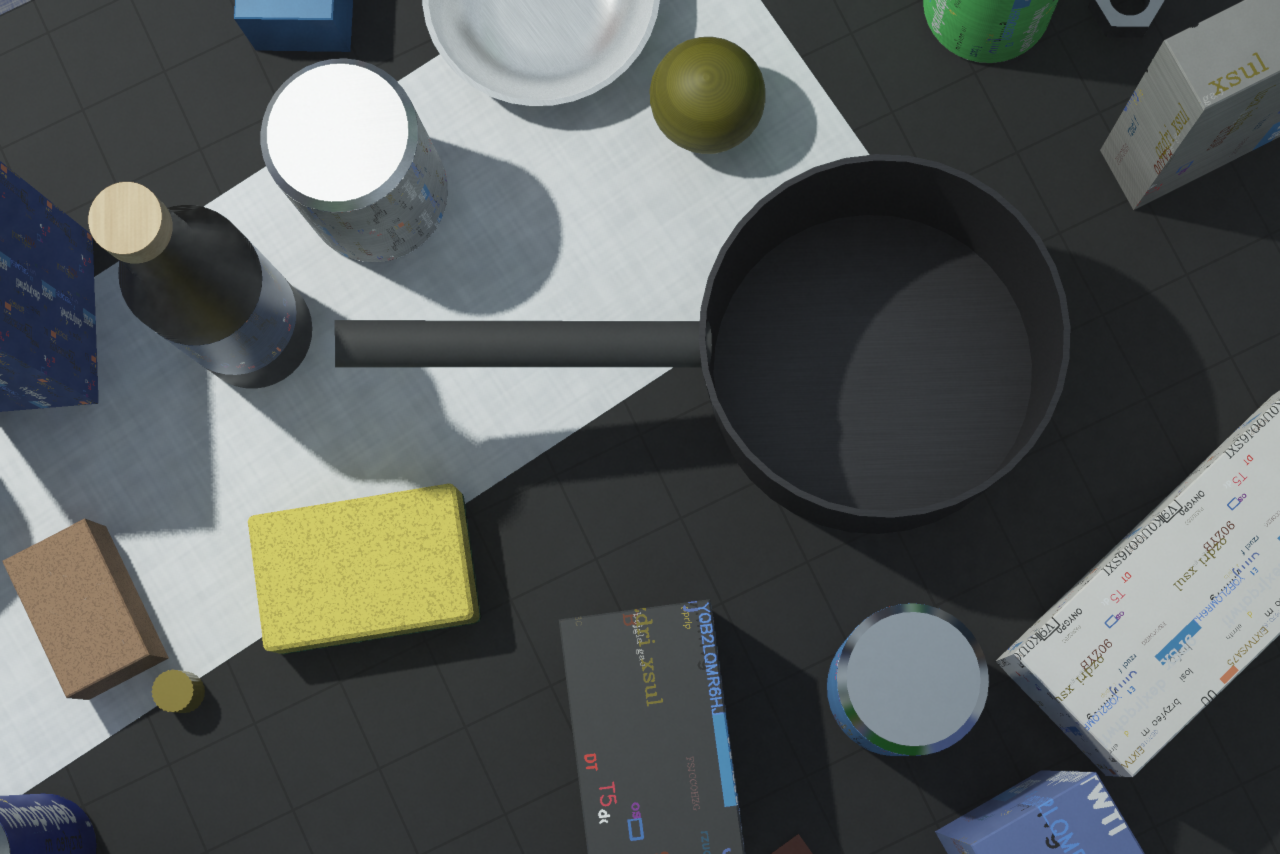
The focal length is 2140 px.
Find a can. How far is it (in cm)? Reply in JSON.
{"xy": [355, 159], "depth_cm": 99.1}
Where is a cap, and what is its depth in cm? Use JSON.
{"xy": [178, 691], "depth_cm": 104.4}
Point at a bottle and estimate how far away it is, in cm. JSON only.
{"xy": [203, 286], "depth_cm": 92.9}
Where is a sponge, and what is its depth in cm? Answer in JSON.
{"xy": [363, 569], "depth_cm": 103.7}
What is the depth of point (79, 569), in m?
1.041
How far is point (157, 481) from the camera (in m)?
1.084
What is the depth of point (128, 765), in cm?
106.3
